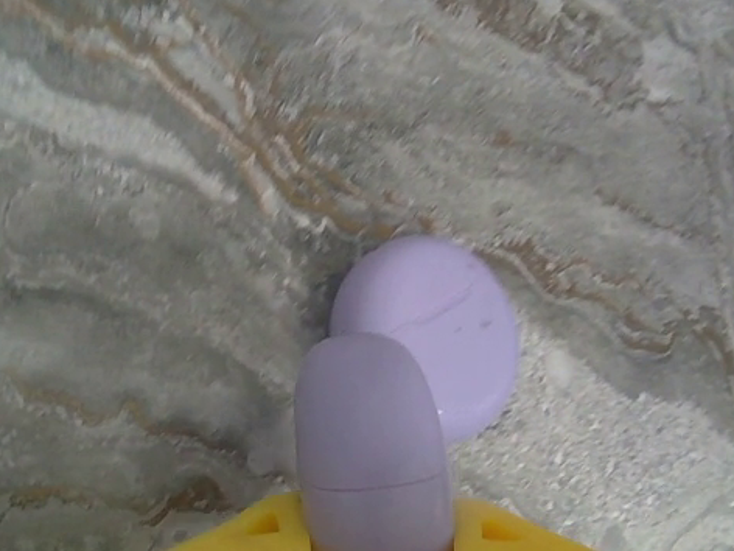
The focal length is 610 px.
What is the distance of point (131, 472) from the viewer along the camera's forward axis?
0.374 ft

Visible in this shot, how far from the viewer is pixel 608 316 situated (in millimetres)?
202

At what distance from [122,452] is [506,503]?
9.8 cm

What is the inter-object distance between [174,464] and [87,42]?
9.1 centimetres

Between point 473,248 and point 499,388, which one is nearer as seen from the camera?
point 499,388

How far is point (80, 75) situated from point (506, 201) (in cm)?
12.1

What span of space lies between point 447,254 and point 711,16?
0.850ft

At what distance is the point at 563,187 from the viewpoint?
0.207 meters

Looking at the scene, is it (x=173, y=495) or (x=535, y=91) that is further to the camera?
(x=535, y=91)

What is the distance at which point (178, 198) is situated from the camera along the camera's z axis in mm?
134

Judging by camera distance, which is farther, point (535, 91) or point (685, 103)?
point (685, 103)

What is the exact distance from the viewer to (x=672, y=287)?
0.746ft

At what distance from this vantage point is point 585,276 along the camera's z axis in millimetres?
201

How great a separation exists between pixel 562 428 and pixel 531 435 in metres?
0.013

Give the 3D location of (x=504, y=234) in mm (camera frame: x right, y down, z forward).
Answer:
(42, -12, 186)

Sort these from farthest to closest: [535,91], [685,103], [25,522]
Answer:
[685,103], [535,91], [25,522]

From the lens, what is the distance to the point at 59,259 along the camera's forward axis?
11.8 cm

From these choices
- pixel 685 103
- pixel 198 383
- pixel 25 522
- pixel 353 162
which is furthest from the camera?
pixel 685 103

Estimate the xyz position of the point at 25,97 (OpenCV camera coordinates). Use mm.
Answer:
(-68, -35, 123)

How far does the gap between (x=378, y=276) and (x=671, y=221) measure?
0.158m

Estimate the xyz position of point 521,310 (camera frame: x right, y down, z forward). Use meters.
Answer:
(0.046, 0.010, 0.181)

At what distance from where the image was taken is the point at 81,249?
121mm

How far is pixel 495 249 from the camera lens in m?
0.182
